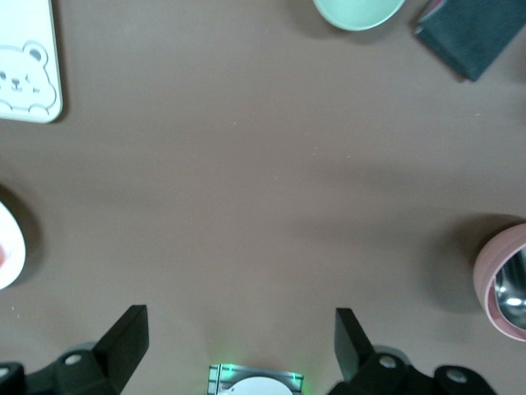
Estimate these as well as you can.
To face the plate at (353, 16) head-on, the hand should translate 5.1 in to the right and 10.5 in up.
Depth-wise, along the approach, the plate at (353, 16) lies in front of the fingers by 11.0 in.
